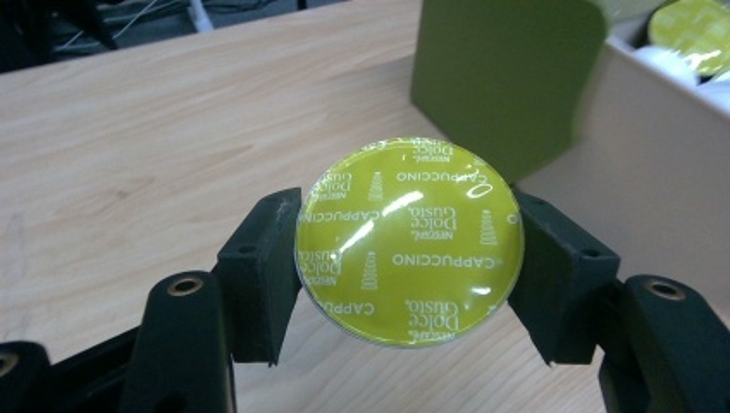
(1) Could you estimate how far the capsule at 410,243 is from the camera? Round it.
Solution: Around 3 inches
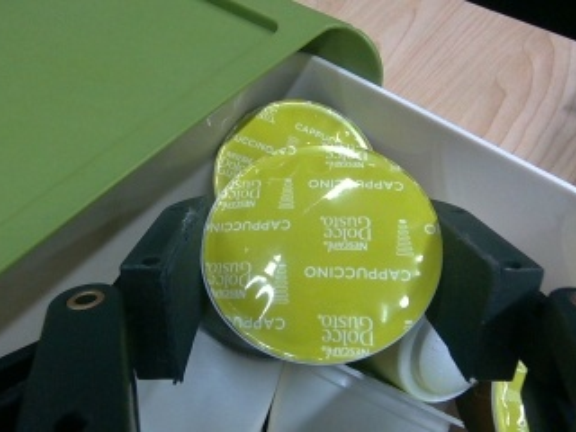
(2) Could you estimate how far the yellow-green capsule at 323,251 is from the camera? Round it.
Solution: Around 3 inches
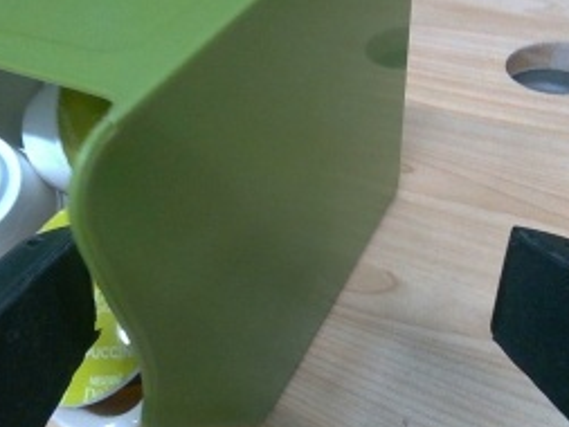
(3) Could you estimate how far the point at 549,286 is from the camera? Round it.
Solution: Around 3 inches
